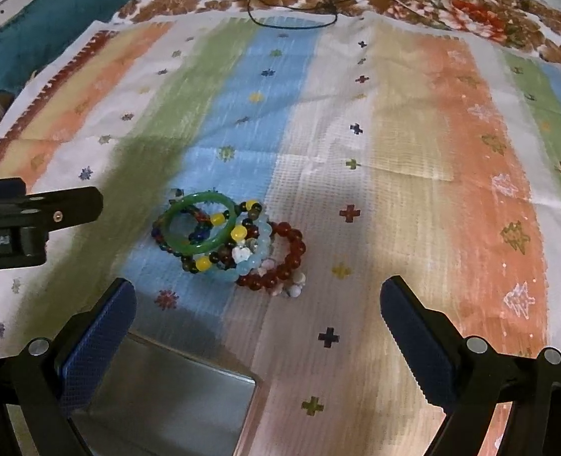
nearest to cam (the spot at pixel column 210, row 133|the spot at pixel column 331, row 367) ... spot at pixel column 331, row 367
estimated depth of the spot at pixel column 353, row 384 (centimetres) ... 20.9
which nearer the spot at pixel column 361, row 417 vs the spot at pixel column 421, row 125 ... spot at pixel column 361, row 417
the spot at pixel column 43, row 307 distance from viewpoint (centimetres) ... 24.3
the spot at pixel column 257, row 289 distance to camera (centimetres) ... 25.6
